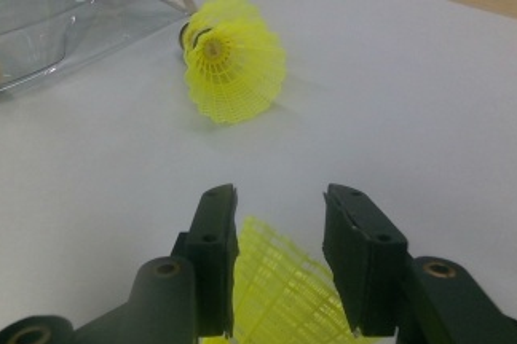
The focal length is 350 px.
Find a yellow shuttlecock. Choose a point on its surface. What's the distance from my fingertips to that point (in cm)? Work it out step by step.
Where the fingertips would meet: at (277, 210), depth ~ 11.2 cm
Yellow shuttlecock: at (235, 54), depth ~ 24.6 cm
Forward = object depth - fingertip depth = 24.6 - 11.2 = 13.4 cm
Right of the fingertips ~ -1.9 cm
Down from the fingertips ~ -10.3 cm
Straight-line distance = sqrt(forward**2 + right**2 + down**2) = sqrt(13.4**2 + (-1.9)**2 + (-10.3)**2) = 17.0 cm
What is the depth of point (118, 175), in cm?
21.1
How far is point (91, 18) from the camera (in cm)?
34.6
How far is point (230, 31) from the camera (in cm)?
22.9
